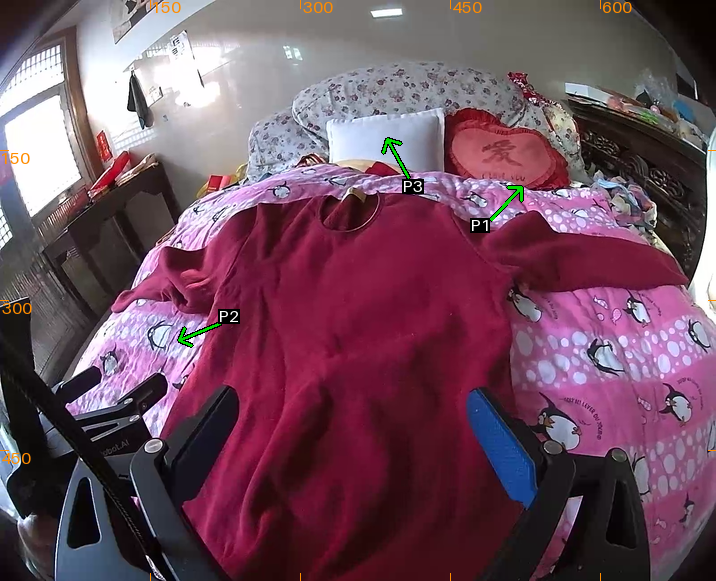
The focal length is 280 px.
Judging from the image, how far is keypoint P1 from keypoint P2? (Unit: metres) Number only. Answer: 0.68
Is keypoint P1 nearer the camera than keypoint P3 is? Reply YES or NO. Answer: YES
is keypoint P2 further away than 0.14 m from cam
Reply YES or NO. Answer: YES
